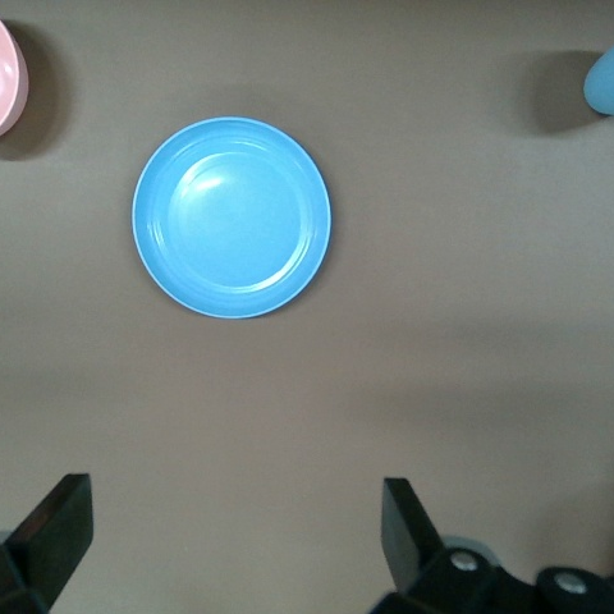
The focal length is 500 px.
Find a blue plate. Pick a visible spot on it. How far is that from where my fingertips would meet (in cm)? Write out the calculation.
Where the fingertips would meet: at (241, 489), depth ~ 16.4 cm
Blue plate: at (233, 210), depth ~ 51.2 cm
Forward = object depth - fingertip depth = 51.2 - 16.4 = 34.8 cm
Right of the fingertips ~ -3.2 cm
Down from the fingertips ~ -16.2 cm
Distance = sqrt(forward**2 + right**2 + down**2) = sqrt(34.8**2 + (-3.2)**2 + (-16.2)**2) = 38.5 cm
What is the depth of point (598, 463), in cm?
55.2
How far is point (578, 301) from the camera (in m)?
0.52
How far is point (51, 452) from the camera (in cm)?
57.8
